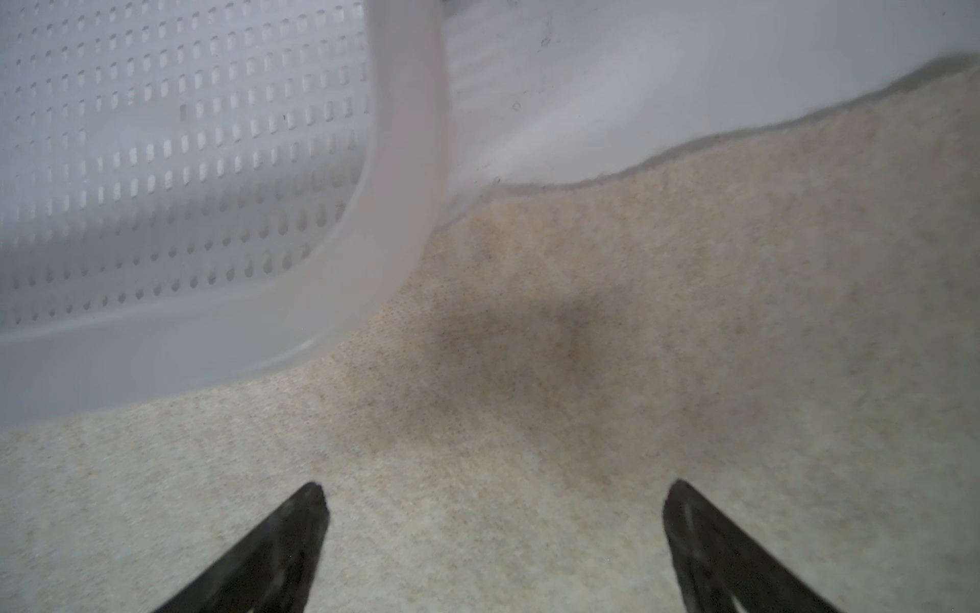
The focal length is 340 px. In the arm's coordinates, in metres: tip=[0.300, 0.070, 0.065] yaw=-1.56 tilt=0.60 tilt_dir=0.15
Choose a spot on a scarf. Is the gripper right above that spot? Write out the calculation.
Scarf: pixel (715, 72)
Going straight down, the gripper lands at: (501, 448)
Gap right in the picture ≈ 0.100 m
Gap up in the picture ≈ 0.160 m
Picture right, in the arm's axes = (cos(yaw), sin(yaw)) = (cos(-1.56), sin(-1.56)) = (0.011, -1.000)
Picture up, in the arm's axes = (-sin(yaw), cos(yaw)) = (1.000, 0.011)
Move = gap right * picture right + gap up * picture up = 0.100 * (0.011, -1.000) + 0.160 * (1.000, 0.011) = (0.161, -0.098) m
Goal = tip + move = (0.300, 0.070) + (0.161, -0.098) = (0.461, -0.028) m
Distance to move = sqrt(0.161^2 + (-0.098)^2) = 0.188 m
Lined up (within 0.02 m)? 0.188 >= 0.02, so no
